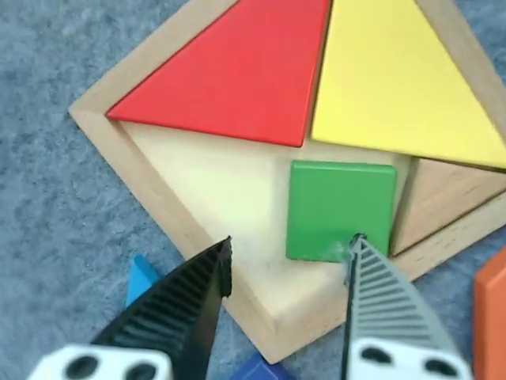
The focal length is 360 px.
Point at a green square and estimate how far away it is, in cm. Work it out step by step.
Pixel: (341, 207)
Endpoints: (287, 209), (392, 215)
Apparent span = sqrt((392 - 287)^2 + (215 - 209)^2) = 105 px
Actual span ≈ 3.5 cm
Distance = focal length * actual span / apparent span = 360 * 3.5 / 105 = 12.0 cm
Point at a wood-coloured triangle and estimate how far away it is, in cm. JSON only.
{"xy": [443, 199], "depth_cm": 11.6}
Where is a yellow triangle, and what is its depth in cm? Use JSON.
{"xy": [395, 79], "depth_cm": 10.9}
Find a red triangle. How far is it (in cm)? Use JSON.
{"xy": [238, 71], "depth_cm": 11.4}
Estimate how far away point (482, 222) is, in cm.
11.7
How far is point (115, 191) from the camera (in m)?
0.134
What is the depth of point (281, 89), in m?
0.114
